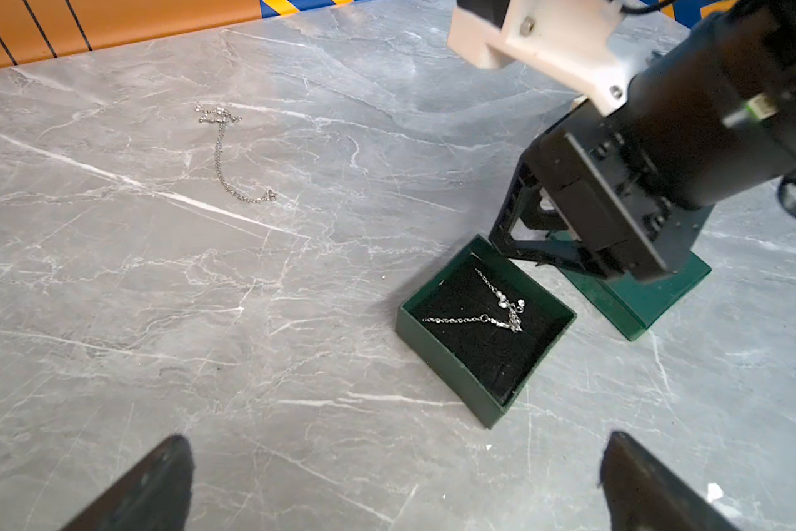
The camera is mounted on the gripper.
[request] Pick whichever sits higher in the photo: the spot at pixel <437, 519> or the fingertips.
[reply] the fingertips
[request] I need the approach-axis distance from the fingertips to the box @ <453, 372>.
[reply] 123mm
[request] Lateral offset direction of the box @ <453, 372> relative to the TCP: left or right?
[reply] right
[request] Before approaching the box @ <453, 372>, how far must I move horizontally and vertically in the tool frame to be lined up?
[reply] 32mm to the right, then 104mm down
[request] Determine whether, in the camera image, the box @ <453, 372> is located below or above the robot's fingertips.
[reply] above
